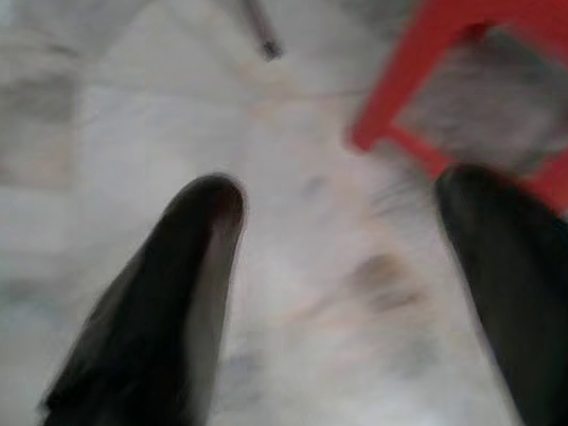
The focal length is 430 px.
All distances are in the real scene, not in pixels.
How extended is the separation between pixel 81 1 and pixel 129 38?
0.474 feet

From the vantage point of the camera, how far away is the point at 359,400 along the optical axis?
658 millimetres

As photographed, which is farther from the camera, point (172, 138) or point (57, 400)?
point (172, 138)

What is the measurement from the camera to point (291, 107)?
0.800 meters

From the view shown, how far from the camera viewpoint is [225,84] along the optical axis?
815 mm

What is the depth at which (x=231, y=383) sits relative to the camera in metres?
0.669

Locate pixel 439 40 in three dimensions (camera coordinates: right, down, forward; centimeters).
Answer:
(16.4, -18.2, 44.6)

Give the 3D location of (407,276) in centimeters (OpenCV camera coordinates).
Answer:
(20.4, 10.4, 70.6)

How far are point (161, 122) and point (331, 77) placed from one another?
0.334 metres

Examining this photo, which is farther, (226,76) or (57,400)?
(226,76)

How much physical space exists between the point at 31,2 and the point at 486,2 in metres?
0.904

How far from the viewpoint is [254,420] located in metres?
0.655

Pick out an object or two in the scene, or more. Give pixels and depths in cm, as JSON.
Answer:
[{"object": "red plastic stool", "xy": [551, 1], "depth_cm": 32.8}]

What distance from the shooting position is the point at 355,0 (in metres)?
0.850

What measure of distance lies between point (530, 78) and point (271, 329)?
687 mm

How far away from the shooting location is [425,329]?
2.240 ft

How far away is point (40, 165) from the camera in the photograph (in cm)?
80.2
